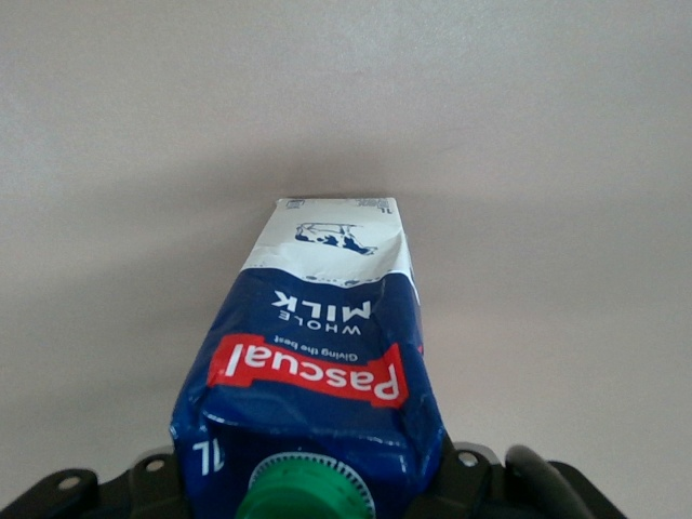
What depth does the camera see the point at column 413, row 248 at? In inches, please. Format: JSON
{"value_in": 10.9}

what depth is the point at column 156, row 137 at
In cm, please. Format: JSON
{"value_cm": 25.0}

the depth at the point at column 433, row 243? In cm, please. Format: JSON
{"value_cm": 27.5}

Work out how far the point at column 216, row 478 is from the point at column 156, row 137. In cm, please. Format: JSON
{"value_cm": 21.2}

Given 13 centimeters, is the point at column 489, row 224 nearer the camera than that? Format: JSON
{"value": false}

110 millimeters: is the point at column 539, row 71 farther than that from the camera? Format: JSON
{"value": true}

